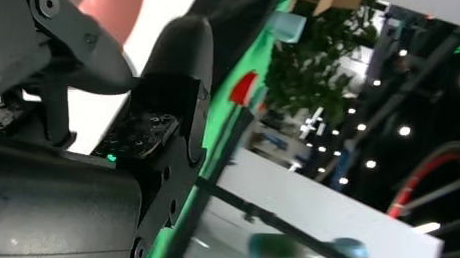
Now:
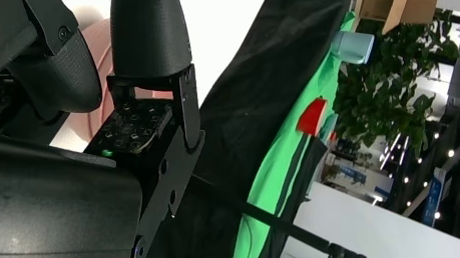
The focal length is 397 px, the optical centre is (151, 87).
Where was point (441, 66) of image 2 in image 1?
[362, 48]
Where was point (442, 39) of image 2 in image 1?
[366, 24]
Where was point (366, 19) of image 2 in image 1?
[302, 0]
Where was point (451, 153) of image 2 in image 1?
[361, 127]
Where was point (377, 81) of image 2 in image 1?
[306, 58]
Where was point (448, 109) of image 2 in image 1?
[365, 88]
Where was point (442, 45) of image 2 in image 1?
[365, 29]
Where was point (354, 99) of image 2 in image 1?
[284, 73]
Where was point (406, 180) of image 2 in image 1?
[321, 149]
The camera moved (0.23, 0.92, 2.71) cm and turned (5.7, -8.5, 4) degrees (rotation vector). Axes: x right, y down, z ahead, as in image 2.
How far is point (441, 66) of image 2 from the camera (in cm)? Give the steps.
In image 1: (362, 48)
Lens distortion: too large to triangulate
Estimated depth ≈ 302.2 cm
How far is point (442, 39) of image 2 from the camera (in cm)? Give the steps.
In image 1: (366, 24)
Lens distortion: too large to triangulate
Estimated depth ≈ 276.0 cm
